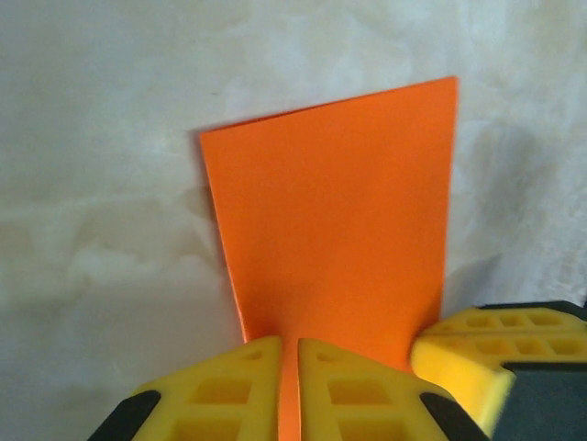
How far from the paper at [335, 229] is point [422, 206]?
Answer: That's roughly 43 mm.
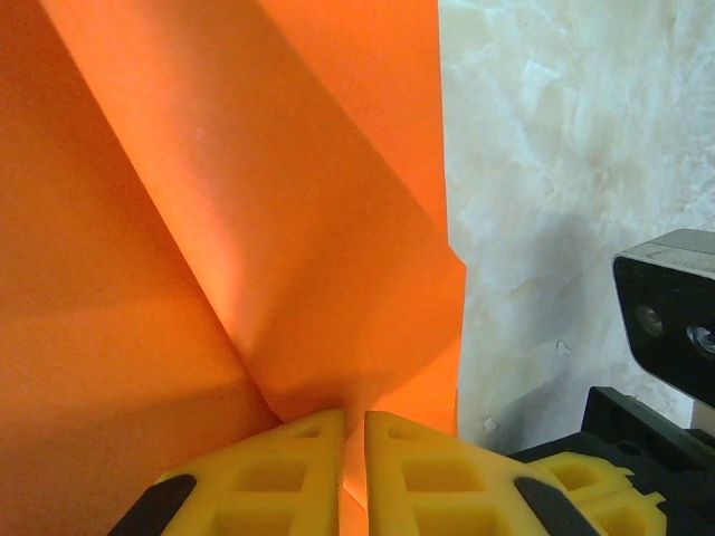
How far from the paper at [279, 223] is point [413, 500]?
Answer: That's roughly 46 mm.
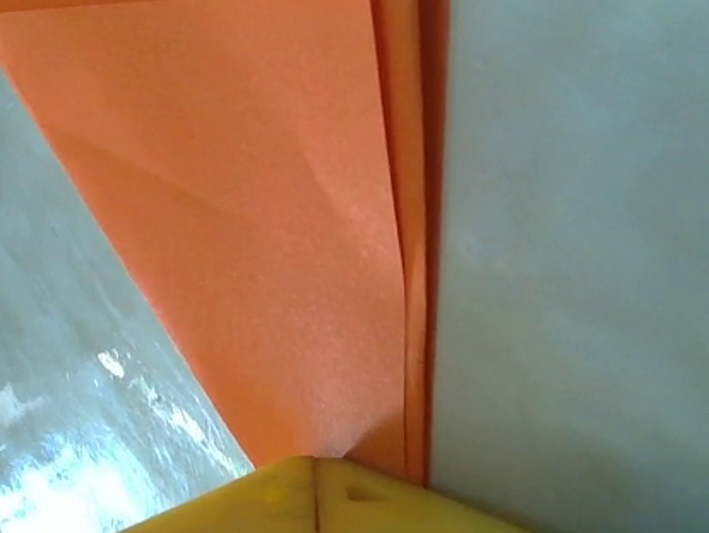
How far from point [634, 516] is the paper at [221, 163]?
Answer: That's roughly 61 mm.
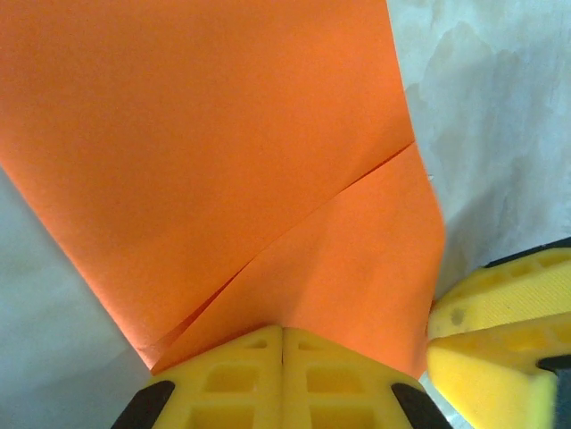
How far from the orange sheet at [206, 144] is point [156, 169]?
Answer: That's roughly 12 mm.
